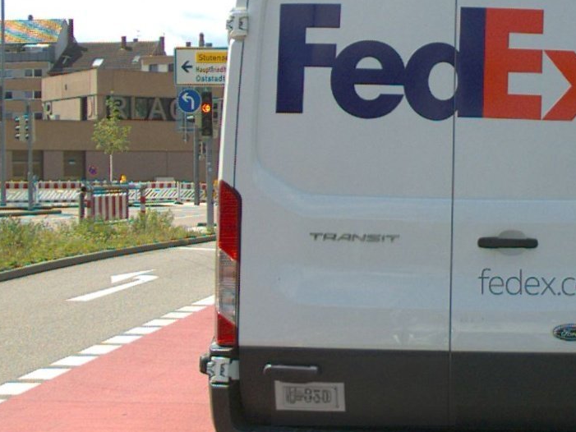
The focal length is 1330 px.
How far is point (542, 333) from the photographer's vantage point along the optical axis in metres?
5.13

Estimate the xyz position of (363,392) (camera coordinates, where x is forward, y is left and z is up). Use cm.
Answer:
(524, -30, -66)

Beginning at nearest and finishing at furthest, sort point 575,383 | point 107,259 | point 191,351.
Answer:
point 575,383 < point 191,351 < point 107,259

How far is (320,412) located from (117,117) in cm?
7051

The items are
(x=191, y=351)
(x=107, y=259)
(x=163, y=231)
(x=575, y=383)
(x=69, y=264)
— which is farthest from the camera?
(x=163, y=231)

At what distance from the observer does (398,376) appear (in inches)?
208

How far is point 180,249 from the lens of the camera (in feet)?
88.2

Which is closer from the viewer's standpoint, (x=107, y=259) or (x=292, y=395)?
(x=292, y=395)

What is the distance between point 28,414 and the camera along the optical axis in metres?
8.87

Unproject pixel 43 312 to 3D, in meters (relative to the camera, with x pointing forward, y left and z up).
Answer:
(14.93, 2.60, -0.99)

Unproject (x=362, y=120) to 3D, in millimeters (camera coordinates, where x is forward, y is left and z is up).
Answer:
(5301, -298, 364)

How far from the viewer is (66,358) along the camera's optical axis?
37.3ft

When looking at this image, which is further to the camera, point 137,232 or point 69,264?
point 137,232

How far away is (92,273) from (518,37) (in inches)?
616

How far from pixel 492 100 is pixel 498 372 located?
1025 mm

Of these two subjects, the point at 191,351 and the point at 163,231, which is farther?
the point at 163,231

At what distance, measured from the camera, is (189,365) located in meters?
11.1

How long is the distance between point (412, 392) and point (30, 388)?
5194mm

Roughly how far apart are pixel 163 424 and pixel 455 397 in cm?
364

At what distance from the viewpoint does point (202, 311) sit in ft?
49.6

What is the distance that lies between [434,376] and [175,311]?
10.1 meters

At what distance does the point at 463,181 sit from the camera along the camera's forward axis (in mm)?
5236

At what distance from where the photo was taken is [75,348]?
39.4ft
